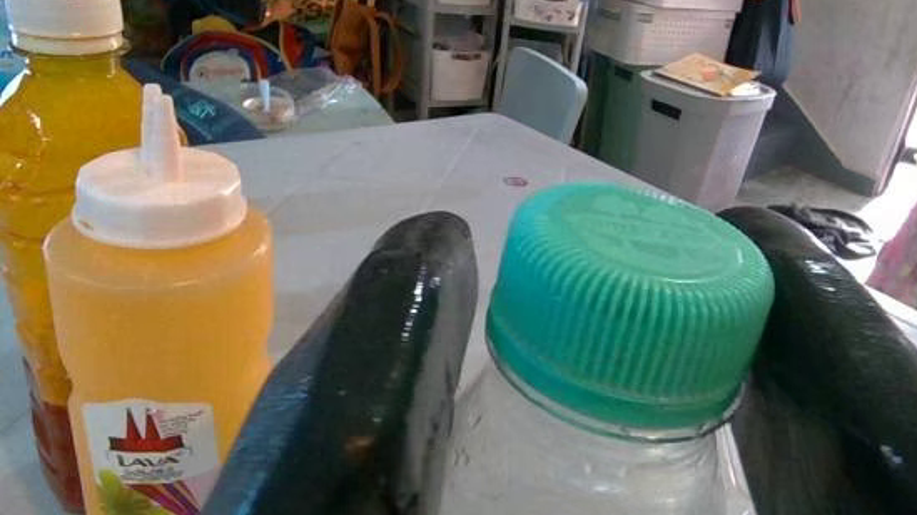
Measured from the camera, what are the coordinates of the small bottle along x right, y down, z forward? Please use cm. -9.1, 1.8, 16.5
